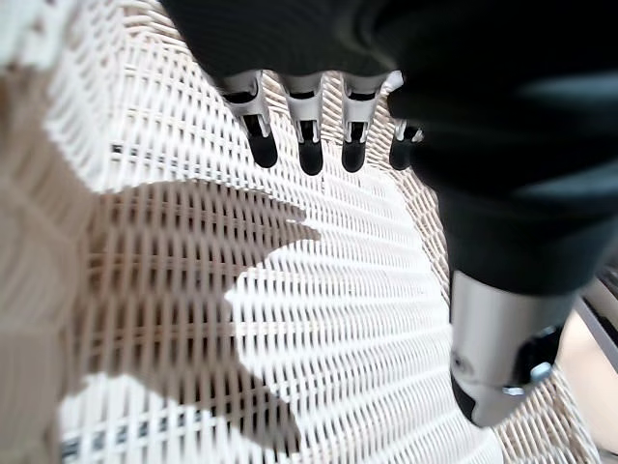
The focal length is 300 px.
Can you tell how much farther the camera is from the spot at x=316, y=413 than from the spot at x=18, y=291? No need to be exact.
Roughly 8 centimeters farther from the camera.
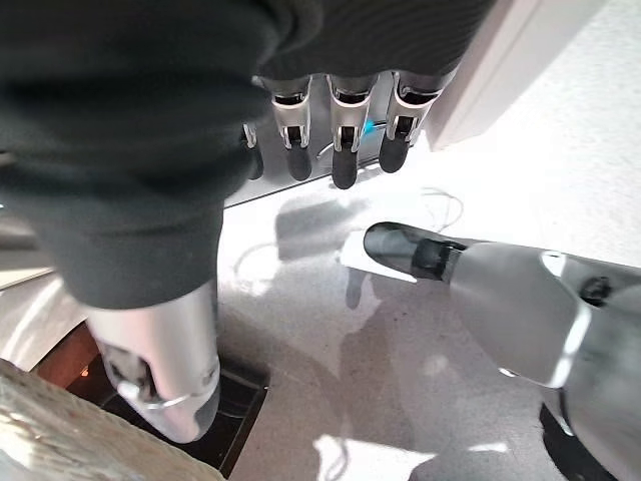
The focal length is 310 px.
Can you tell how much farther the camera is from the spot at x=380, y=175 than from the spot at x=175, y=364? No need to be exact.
Roughly 43 centimeters farther from the camera.
